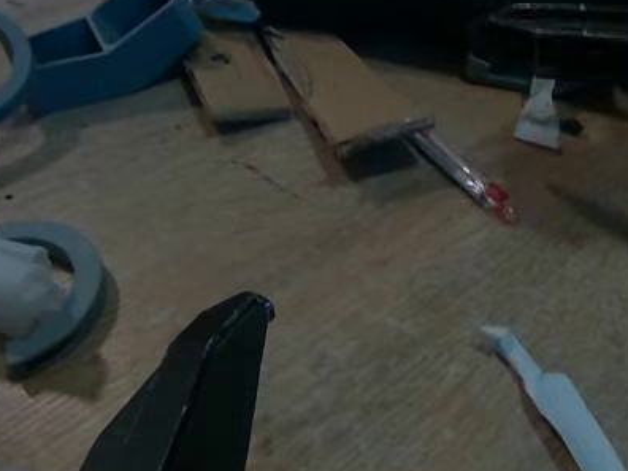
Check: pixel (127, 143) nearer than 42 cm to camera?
Yes
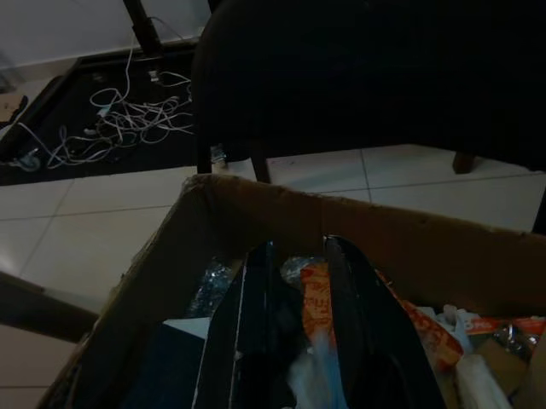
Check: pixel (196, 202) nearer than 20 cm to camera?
No
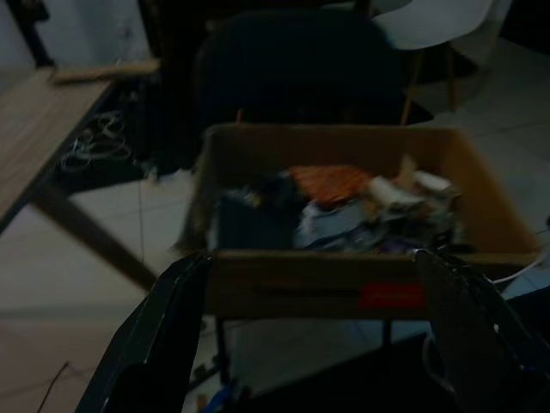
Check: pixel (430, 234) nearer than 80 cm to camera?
Yes
